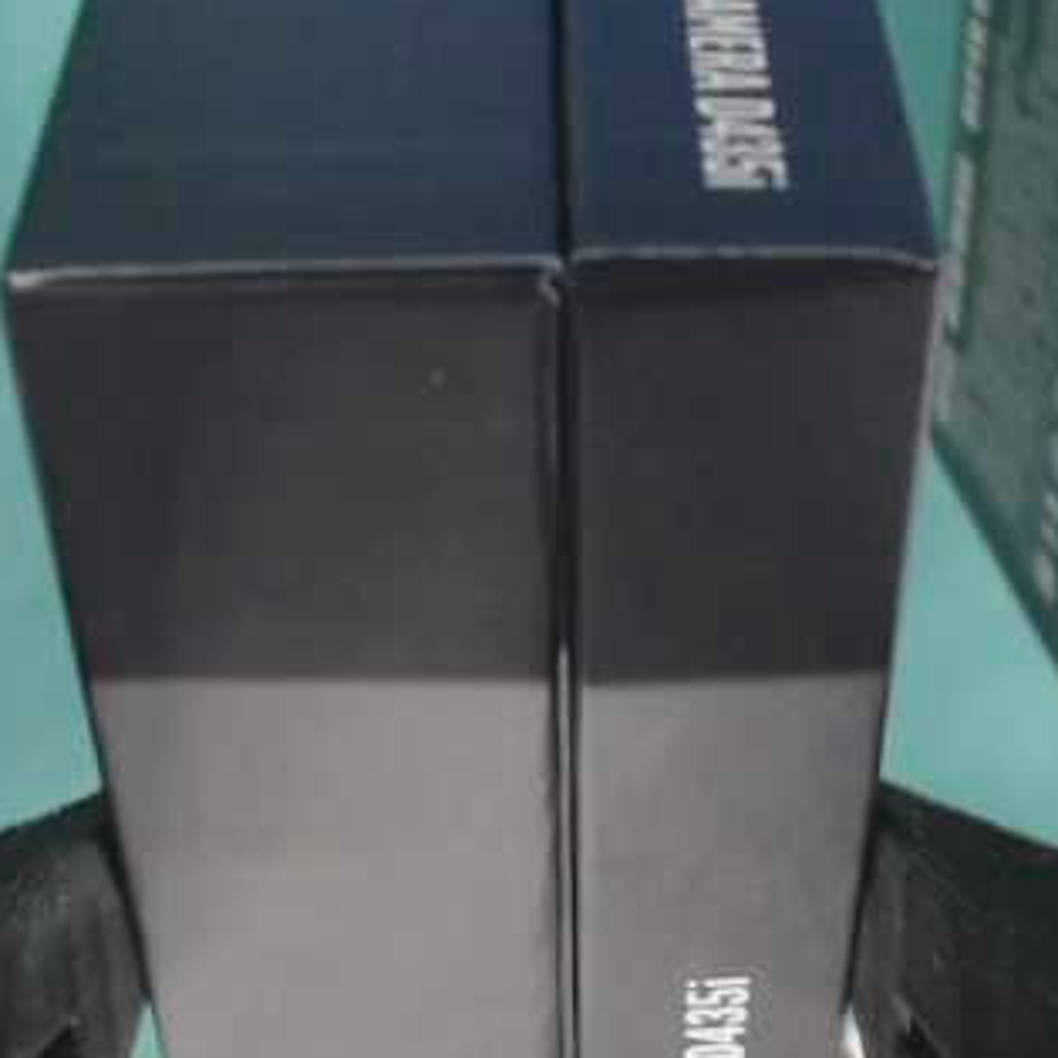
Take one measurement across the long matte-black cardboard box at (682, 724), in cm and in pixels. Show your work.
Real size: about 1.9 cm
Edges: (573, 726), (880, 723)
Size in the image = sqrt((880 - 573)^2 + (726 - 723)^2) = 307 px
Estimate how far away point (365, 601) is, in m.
0.13
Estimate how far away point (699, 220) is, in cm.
11.7
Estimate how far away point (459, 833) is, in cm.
14.3
